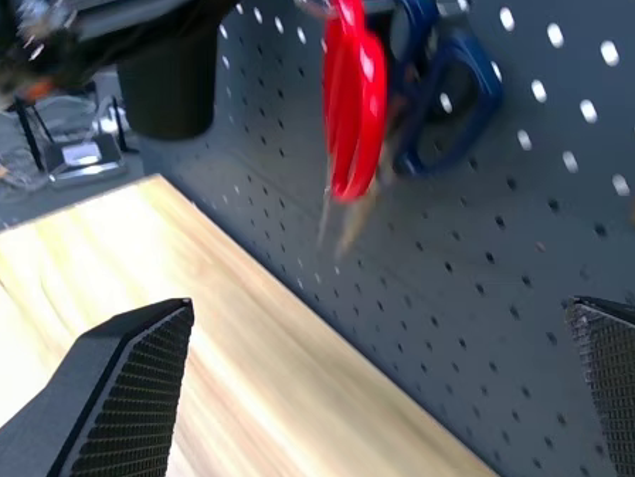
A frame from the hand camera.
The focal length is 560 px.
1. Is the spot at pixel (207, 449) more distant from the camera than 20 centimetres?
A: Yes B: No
A
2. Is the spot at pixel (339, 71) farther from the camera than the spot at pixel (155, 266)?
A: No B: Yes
A
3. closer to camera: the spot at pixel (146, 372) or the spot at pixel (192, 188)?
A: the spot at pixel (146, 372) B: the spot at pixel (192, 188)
A
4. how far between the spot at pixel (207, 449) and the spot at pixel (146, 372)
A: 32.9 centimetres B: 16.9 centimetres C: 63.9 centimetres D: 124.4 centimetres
A
